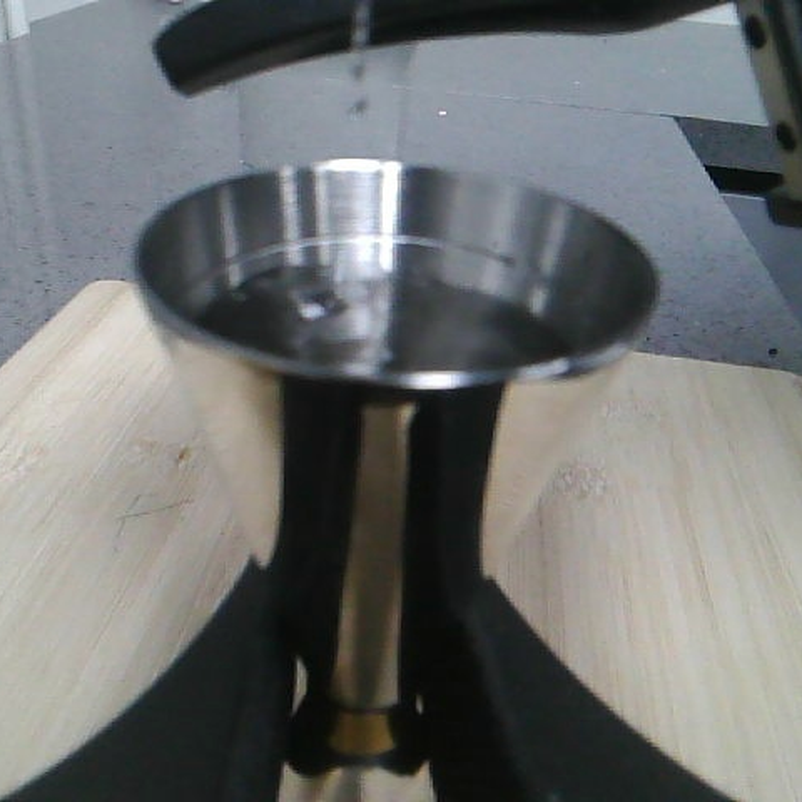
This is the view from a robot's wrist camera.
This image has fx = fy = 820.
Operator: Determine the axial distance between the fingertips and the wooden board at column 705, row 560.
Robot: 9.1 centimeters
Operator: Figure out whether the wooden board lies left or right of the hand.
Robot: right
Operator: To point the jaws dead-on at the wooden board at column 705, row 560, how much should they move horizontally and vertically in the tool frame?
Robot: right by 9.2 centimeters; down by 5.4 centimeters
